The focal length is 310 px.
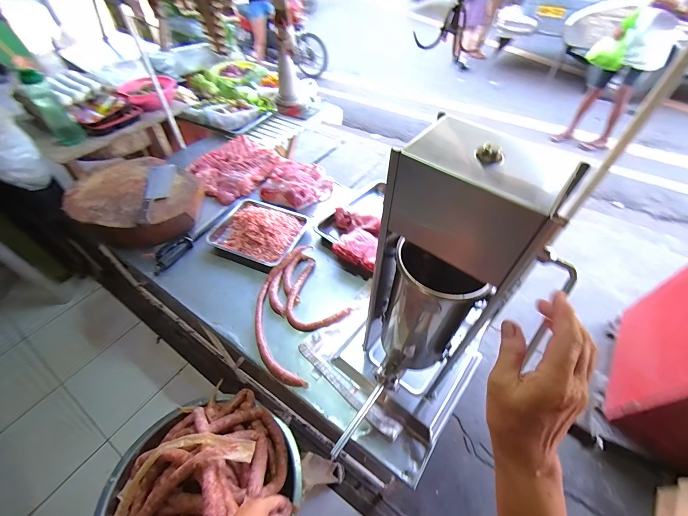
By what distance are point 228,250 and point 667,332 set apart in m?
1.595

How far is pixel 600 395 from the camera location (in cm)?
124.8

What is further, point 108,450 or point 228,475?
point 108,450

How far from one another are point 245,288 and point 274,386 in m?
0.953

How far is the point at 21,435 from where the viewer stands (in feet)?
3.975

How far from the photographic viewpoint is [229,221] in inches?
43.90

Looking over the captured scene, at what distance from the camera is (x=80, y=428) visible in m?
1.246

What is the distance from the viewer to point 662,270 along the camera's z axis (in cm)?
166.1

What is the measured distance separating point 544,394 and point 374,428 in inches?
21.35

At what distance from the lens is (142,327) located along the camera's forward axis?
156.8 centimetres

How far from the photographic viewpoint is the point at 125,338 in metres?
1.527

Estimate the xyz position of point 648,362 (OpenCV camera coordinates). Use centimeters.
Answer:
(112.6, 38.7, 110.6)

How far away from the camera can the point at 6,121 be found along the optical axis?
1.047 m

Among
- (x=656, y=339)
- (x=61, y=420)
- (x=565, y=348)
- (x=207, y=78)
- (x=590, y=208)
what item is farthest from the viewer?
(x=590, y=208)

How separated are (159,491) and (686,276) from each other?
1850 millimetres

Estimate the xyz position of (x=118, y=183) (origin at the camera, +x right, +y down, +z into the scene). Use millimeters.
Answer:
(-834, -278, 1164)

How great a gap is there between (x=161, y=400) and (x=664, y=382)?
192.9 cm

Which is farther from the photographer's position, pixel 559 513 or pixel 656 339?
pixel 656 339

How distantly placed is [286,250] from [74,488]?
122.4 cm

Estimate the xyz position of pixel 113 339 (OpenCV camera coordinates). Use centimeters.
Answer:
(-114.0, 40.5, 155.0)

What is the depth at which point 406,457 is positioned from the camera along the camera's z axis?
2.192ft

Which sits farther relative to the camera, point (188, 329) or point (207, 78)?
point (207, 78)

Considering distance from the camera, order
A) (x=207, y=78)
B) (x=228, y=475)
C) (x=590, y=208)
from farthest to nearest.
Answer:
1. (x=590, y=208)
2. (x=207, y=78)
3. (x=228, y=475)
